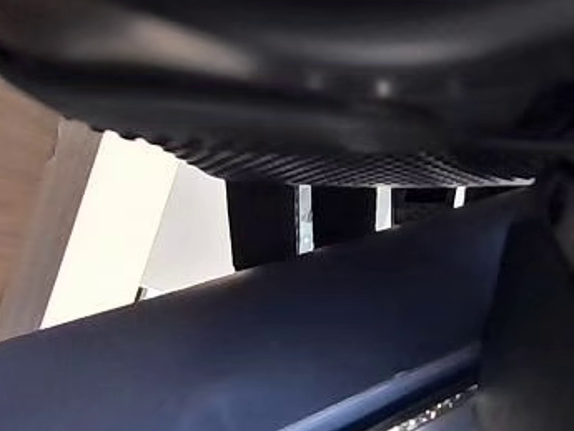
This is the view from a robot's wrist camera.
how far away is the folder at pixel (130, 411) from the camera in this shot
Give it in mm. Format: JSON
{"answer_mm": 80}
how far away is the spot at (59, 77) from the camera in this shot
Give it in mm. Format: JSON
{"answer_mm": 61}
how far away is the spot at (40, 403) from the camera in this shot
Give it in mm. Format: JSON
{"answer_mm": 84}
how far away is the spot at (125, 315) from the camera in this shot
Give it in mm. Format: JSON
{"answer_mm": 92}
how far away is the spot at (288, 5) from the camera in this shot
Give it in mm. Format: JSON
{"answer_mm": 50}
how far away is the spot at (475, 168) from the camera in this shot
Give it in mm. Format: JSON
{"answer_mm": 63}
